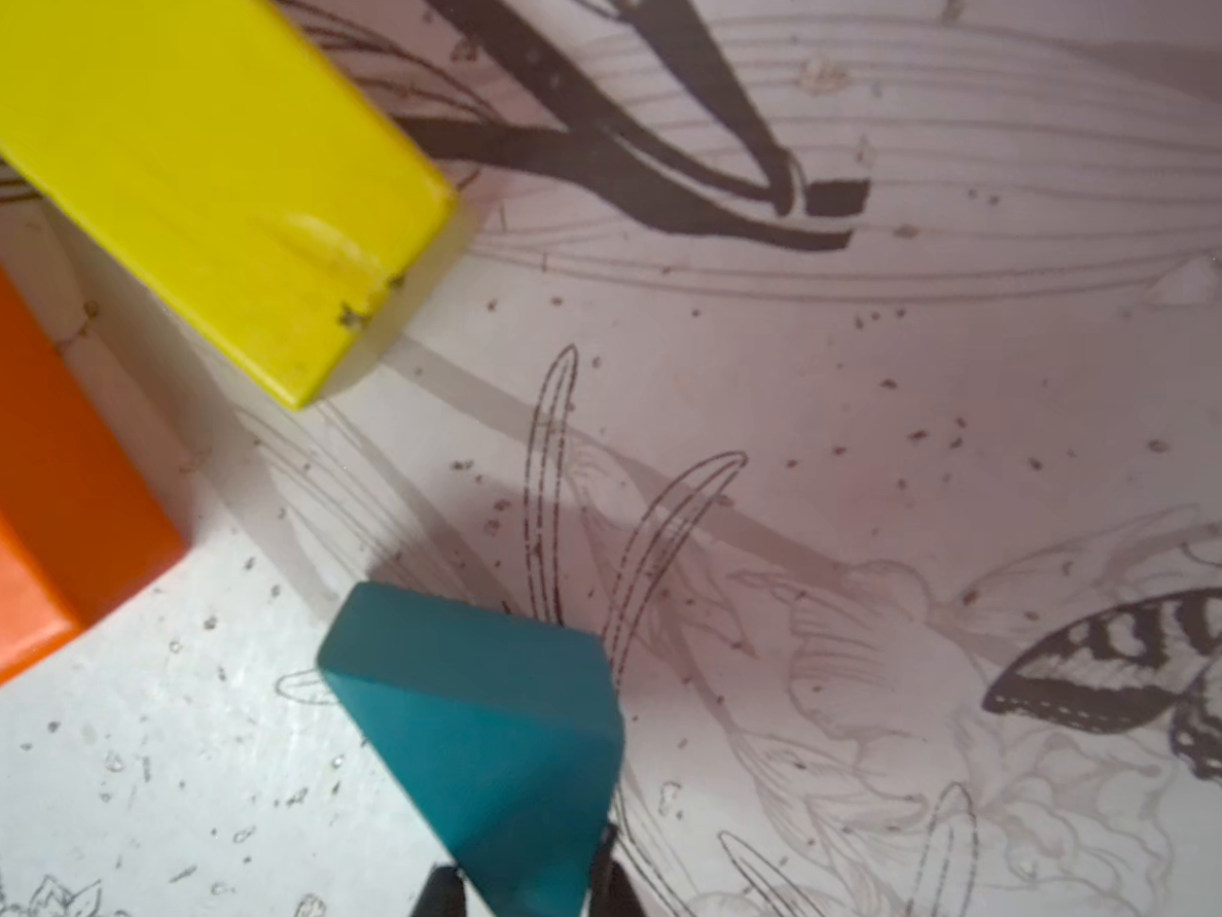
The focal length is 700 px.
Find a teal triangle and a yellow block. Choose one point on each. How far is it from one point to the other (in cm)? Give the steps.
Teal triangle: pixel (475, 696), depth ~ 8.9 cm
Yellow block: pixel (78, 23), depth ~ 7.1 cm
Difference across the image ~ 7.9 cm
Depth difference = 8.9 - 7.1 = 1.8 cm
Total distance = sqrt(difference across the image**2 + depth difference**2) = sqrt(7.9**2 + 1.8**2) = 8.1 cm
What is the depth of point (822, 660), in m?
0.12
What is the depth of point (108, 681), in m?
0.12
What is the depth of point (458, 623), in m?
0.11
